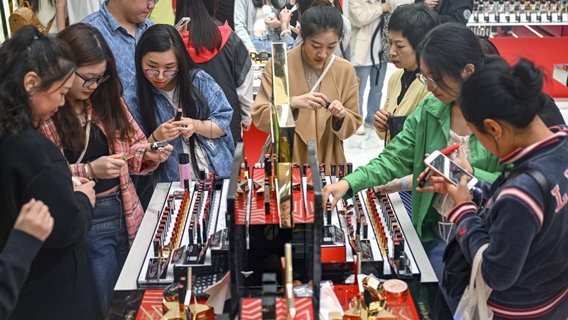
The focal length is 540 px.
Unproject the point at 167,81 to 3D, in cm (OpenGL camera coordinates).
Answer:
(-58, 39, -269)

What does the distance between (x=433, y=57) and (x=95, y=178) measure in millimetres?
1436

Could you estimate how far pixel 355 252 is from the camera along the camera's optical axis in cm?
189

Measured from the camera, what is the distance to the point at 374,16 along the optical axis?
569 centimetres

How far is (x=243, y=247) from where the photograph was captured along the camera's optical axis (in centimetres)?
165

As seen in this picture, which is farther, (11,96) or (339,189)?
(339,189)

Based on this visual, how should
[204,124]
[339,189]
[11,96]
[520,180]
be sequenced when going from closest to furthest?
[520,180] < [11,96] < [339,189] < [204,124]

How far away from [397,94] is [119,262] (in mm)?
1692

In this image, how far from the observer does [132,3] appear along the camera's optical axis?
3.11 m

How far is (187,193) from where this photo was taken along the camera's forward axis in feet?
7.96

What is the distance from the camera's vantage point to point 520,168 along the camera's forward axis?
57.5 inches

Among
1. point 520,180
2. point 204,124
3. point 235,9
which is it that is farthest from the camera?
point 235,9

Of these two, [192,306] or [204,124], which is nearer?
[192,306]

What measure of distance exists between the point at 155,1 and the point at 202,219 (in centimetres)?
178

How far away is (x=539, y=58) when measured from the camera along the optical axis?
7043 millimetres

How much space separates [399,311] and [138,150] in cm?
137

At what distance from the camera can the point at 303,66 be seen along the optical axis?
9.75 ft

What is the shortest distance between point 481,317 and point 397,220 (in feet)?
2.12

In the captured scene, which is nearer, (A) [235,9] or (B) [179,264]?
(B) [179,264]

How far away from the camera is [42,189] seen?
164 cm

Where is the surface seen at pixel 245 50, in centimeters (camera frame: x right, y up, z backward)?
(-25, 72, -353)

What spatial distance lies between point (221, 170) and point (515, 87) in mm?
1721

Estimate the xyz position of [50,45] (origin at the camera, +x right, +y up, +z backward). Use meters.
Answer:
(-0.76, 0.38, -1.76)
